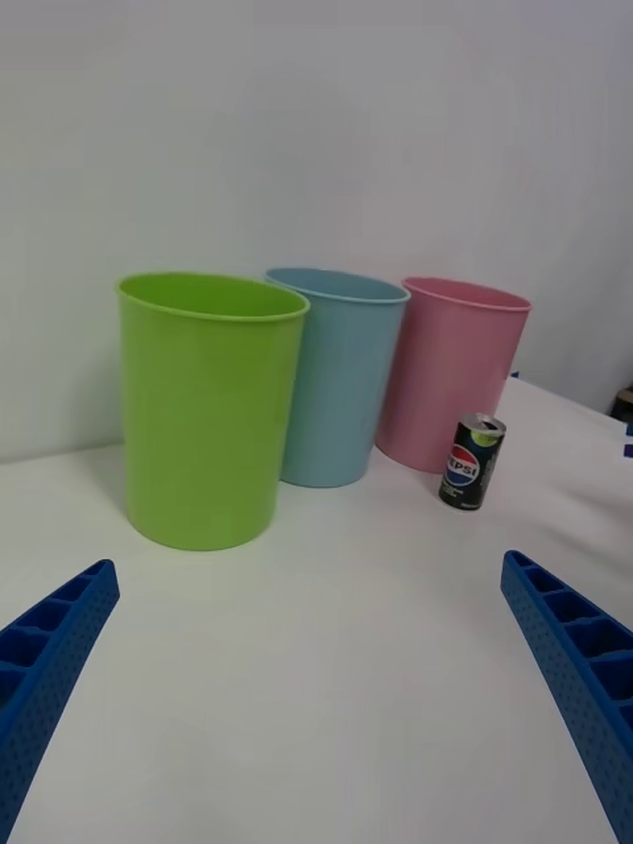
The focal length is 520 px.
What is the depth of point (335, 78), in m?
0.554
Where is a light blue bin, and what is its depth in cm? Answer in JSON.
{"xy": [350, 338], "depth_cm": 49.2}
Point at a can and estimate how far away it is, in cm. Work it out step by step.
Pixel: (474, 455)
Edges: (455, 506), (486, 415)
Apparent size = √((486 - 455)² + (506 - 415)²) = 96 px
True size ≈ 10.5 cm
Distance from the camera = focal length · true size / apparent size = 520 · 10.5 / 96 = 56.9 cm
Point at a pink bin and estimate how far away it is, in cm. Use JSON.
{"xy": [449, 352], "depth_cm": 58.4}
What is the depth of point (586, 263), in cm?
107.8
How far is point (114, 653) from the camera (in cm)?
35.4
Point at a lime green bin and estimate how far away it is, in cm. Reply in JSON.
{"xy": [207, 388], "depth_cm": 39.0}
